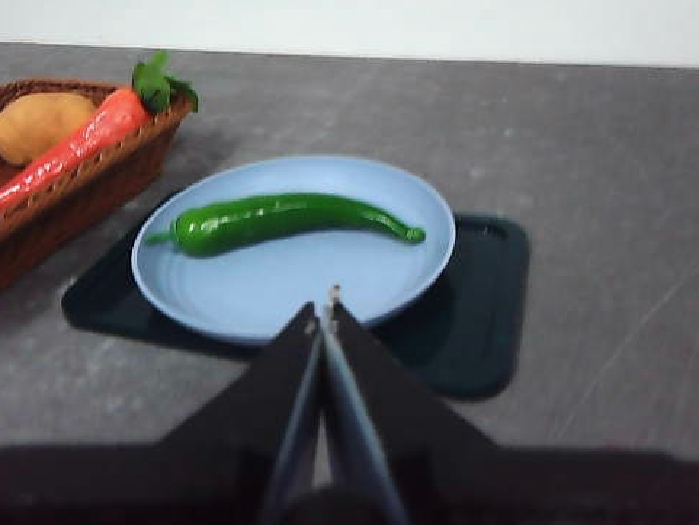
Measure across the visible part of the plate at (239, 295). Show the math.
True span ≈ 19.6 cm
Opposite edges: (132, 274), (452, 219)
Apparent span = √((452 - 132)² + (274 - 219)²) = 325 px
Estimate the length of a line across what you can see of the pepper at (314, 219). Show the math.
True span ≈ 14.5 cm
Opposite edges: (170, 229), (393, 215)
Apparent span = √((393 - 170)² + (229 - 215)²) = 223 px
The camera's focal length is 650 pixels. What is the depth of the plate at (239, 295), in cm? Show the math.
Depth = focal length × true span / apparent span = 650 × 19.6 / 325 = 39.2 cm
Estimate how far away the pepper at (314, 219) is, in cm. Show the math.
Depth = focal length × true span / apparent span = 650 × 14.5 / 223 = 42.3 cm
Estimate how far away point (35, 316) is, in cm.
40.3
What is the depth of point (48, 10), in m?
0.921
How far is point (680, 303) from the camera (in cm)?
37.1
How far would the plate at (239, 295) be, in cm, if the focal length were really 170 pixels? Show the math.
Depth = focal length × true span / apparent span = 170 × 19.6 / 325 = 10.3 cm
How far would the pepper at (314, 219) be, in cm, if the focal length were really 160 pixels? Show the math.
Depth = focal length × true span / apparent span = 160 × 14.5 / 223 = 10.4 cm
